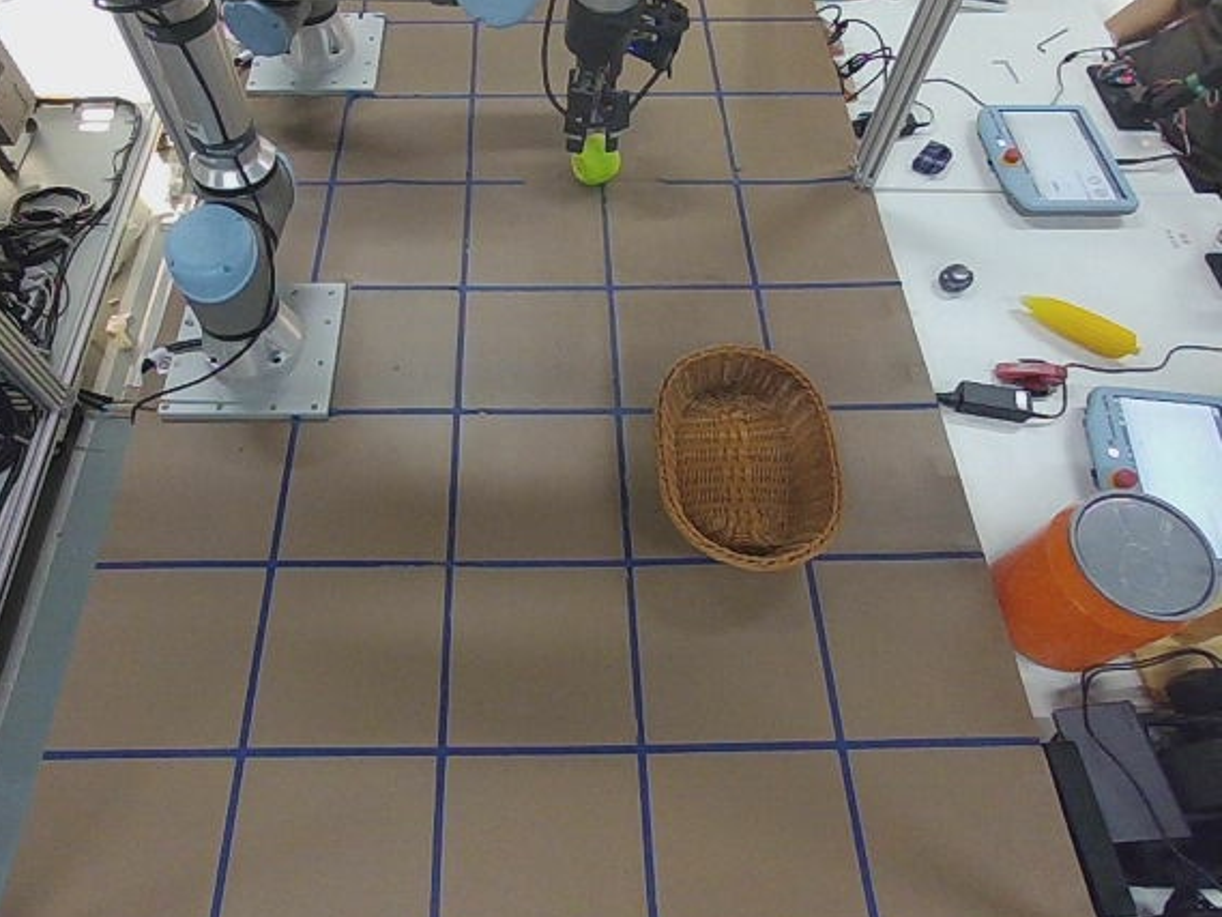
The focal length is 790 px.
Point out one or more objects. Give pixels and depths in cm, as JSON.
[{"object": "red small tool", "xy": [1023, 374], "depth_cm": 127.8}, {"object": "grey computer mouse", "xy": [956, 275], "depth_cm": 139.0}, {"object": "wicker basket", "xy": [761, 490], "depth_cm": 109.6}, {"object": "orange bucket with lid", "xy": [1081, 580], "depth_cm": 91.9}, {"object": "yellow toy corn", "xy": [1074, 323], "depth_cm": 130.5}, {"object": "black power adapter", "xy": [1004, 402], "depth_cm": 125.4}]
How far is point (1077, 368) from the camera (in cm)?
130.1
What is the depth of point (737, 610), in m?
1.027
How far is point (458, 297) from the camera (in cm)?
129.5
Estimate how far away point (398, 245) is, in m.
1.348
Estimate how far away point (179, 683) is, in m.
0.984
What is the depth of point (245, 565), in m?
1.061
